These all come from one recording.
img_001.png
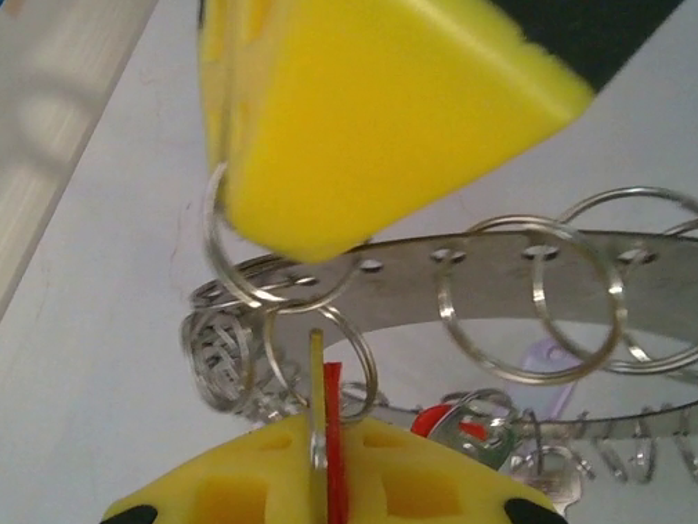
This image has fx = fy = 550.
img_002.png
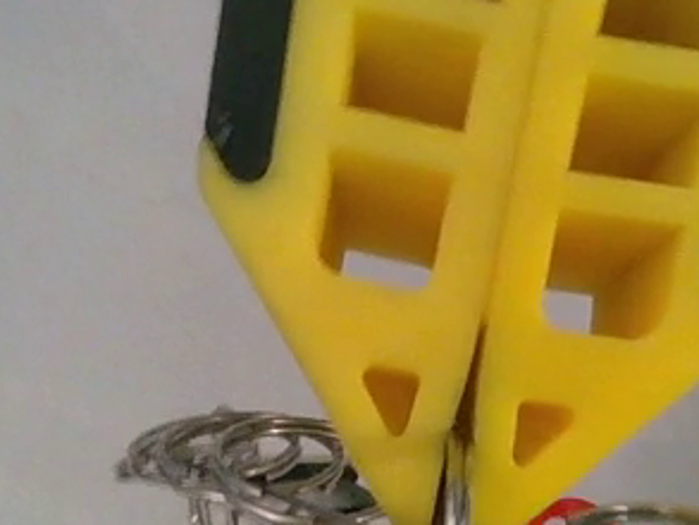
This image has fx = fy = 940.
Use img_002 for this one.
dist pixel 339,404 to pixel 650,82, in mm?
roughly 37 mm
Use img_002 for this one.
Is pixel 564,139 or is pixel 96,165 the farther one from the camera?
pixel 96,165
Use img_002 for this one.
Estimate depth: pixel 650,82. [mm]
roughly 74 mm
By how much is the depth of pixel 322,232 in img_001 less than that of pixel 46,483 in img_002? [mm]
263 mm
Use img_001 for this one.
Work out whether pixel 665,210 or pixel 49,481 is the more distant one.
pixel 49,481
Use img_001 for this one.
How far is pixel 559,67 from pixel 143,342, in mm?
roughly 362 mm
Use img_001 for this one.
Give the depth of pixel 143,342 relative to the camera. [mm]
roughly 368 mm
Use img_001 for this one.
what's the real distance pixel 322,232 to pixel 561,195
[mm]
roughly 208 mm
